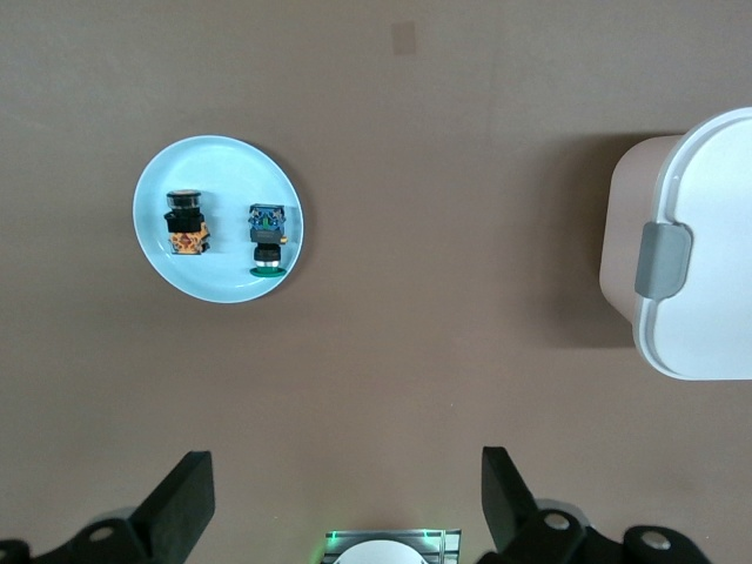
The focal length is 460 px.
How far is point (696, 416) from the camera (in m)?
0.605
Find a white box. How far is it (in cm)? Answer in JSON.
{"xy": [705, 247], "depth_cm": 36.5}
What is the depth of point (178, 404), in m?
0.590
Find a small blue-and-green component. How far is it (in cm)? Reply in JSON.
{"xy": [267, 237], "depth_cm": 49.2}
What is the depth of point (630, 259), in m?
0.429
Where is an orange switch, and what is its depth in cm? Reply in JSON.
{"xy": [186, 225], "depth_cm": 48.6}
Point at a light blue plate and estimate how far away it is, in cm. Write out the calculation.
Position in the image: (225, 274)
Endpoints: (155, 156), (281, 282)
Apparent span = √((281 - 155)² + (282 - 156)²) = 178 px
True span ≈ 18.6 cm
Depth = focal length × true span / apparent span = 460 × 18.6 / 178 = 48.1 cm
